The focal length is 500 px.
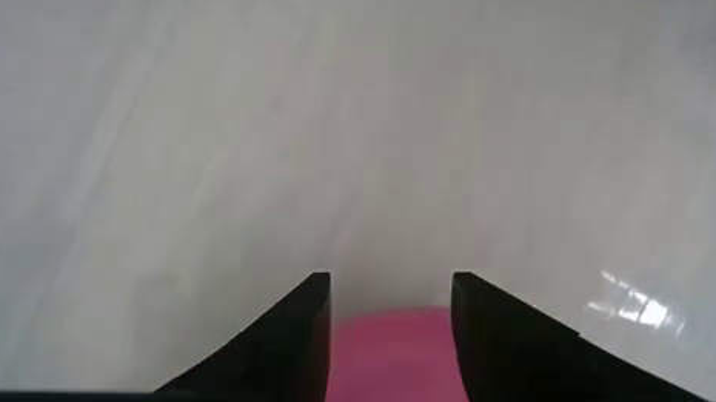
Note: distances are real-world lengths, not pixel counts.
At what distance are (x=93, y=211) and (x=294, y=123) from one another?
0.291ft

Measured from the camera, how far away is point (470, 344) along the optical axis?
3.65 inches

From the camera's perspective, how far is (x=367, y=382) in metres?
0.21

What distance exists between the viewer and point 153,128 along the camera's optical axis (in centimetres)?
20.1

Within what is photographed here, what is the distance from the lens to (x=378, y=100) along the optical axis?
0.23m

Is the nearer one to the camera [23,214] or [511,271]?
[23,214]

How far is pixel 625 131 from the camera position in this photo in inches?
10.15

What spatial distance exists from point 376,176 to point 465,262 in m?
0.06

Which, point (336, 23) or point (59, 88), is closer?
point (59, 88)

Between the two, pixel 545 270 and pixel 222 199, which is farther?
pixel 545 270

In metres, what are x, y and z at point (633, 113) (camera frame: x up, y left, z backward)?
(0.045, -0.142, -0.260)

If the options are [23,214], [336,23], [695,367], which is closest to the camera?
[23,214]

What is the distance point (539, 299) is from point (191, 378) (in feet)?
0.69

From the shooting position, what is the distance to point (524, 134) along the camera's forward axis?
0.24 metres

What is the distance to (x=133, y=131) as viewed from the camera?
199mm

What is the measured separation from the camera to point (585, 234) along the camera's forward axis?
24.8 centimetres

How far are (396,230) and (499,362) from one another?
14.4cm

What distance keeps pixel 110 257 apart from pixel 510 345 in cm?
16.9

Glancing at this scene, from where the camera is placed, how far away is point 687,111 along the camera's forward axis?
268 millimetres

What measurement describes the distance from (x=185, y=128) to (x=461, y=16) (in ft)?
0.45

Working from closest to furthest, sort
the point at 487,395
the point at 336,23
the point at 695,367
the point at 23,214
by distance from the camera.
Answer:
the point at 487,395
the point at 23,214
the point at 336,23
the point at 695,367

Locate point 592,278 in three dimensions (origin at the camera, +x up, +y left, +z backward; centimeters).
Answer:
(-3.8, -11.5, -24.8)

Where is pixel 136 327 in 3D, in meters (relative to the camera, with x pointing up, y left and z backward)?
(-0.050, 0.088, -0.194)
